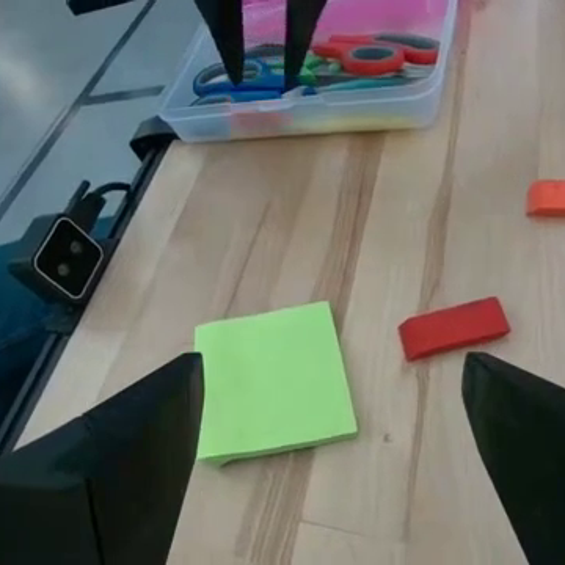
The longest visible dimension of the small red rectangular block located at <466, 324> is 0.049m.
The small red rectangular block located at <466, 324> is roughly 0.020m across.
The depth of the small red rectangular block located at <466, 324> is 0.243m.
